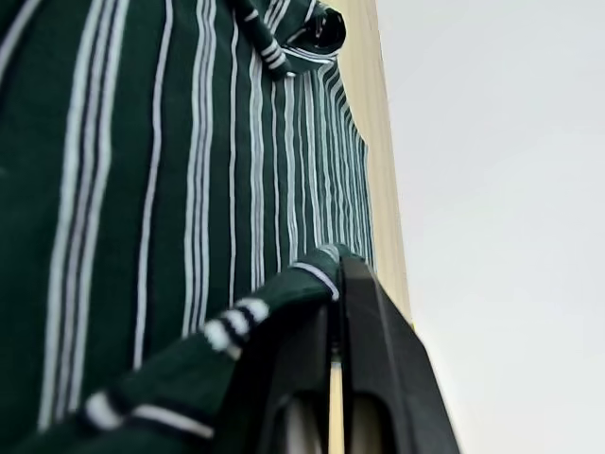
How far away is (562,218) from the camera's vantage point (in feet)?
1.893

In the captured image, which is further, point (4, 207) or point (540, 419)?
point (540, 419)

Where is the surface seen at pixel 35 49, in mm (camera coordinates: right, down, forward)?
(-76, -54, 78)

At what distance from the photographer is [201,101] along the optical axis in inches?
5.22

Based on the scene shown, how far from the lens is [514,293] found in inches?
23.43

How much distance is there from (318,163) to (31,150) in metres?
0.205

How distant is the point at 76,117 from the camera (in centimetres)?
8.8

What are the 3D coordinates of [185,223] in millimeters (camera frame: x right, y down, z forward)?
(-50, -8, 120)

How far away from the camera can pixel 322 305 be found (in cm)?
7.0

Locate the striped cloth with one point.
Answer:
[235,322]

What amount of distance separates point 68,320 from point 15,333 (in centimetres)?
1.2

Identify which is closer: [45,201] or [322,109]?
[45,201]

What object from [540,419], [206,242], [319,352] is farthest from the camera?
[540,419]

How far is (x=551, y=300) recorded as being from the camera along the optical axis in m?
0.568

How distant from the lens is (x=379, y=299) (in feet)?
0.228

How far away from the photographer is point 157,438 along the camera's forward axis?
69mm

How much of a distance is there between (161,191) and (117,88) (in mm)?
37

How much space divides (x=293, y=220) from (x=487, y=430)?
643 millimetres
